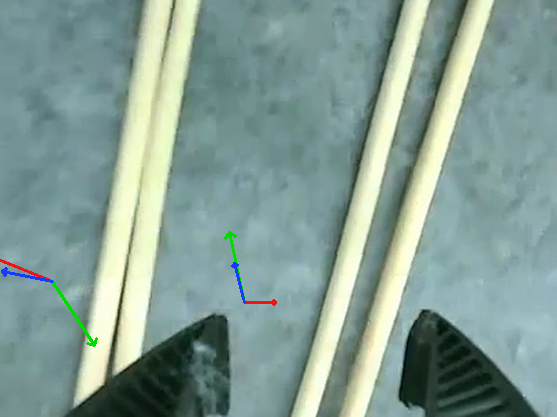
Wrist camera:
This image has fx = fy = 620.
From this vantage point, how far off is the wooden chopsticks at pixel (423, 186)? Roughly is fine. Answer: 17 cm
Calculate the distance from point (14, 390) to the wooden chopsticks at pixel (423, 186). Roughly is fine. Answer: 12 cm
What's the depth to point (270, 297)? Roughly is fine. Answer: 17 cm
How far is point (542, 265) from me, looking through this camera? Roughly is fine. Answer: 18 cm
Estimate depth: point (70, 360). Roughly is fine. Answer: 16 cm
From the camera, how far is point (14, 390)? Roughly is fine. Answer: 16 cm
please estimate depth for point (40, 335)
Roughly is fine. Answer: 16 cm
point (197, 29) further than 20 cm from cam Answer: no
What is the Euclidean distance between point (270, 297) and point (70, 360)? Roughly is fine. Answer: 5 cm
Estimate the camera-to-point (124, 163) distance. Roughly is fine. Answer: 15 cm
